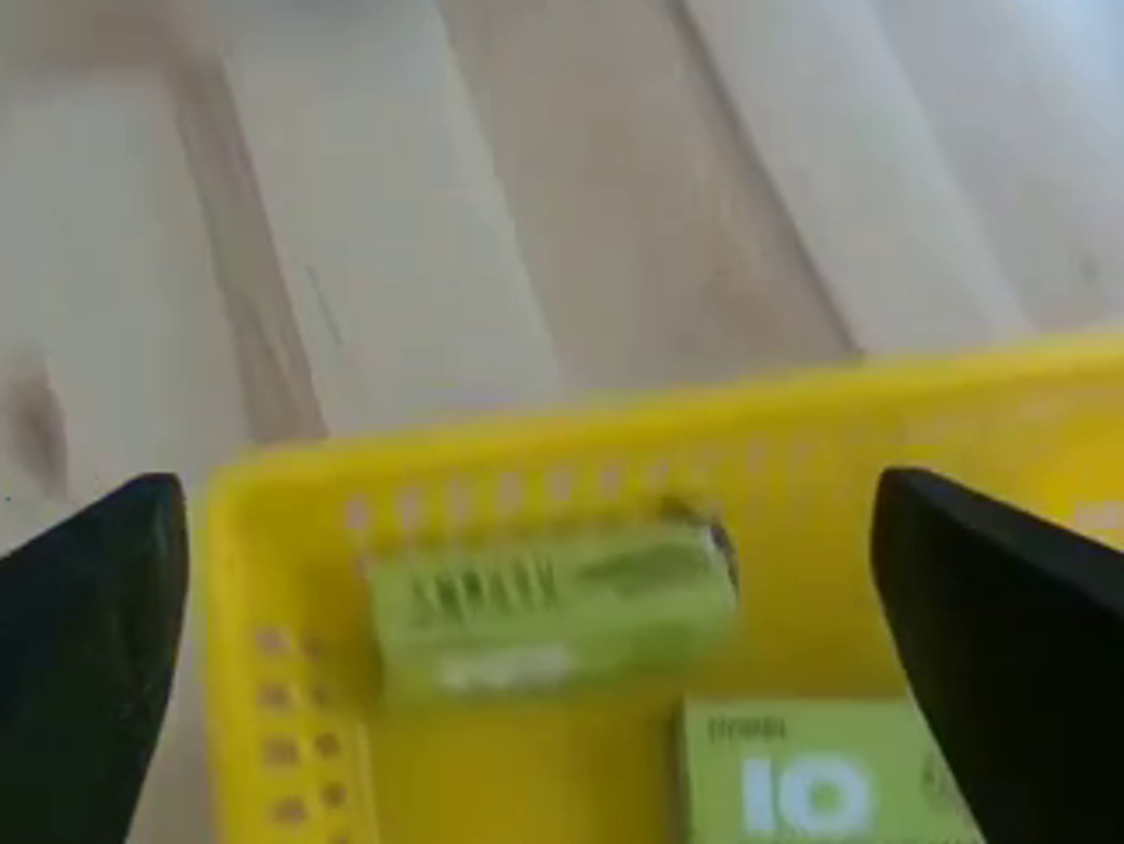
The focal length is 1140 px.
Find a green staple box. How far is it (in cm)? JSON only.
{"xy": [547, 611], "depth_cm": 16.3}
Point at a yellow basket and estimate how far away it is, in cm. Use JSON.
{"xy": [446, 835], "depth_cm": 17.7}
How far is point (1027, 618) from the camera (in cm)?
8.3
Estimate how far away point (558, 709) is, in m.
0.18
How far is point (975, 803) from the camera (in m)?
0.09
